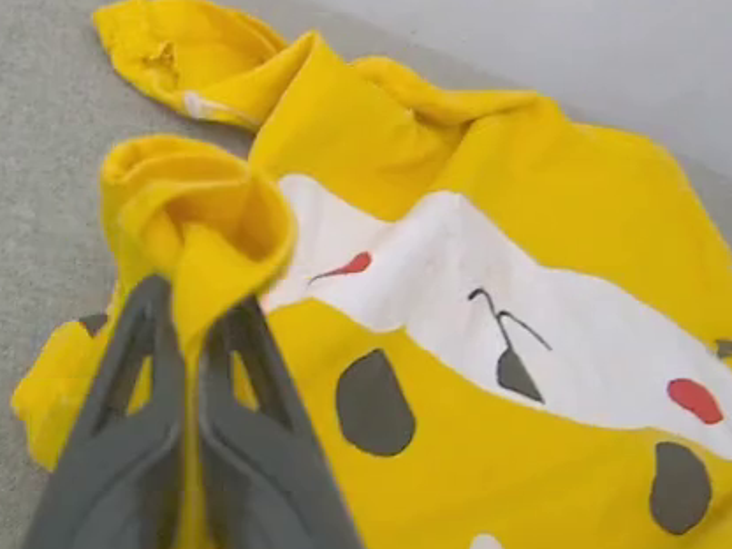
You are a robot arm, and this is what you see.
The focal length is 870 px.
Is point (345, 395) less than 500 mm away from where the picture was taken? yes
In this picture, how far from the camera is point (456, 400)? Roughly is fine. around 278 mm
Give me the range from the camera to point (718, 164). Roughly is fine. around 776 mm
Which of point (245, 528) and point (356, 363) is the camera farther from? point (356, 363)
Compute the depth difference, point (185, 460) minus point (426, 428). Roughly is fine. around -185 mm
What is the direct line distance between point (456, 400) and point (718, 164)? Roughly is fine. around 578 mm
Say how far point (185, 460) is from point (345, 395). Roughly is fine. around 175 mm
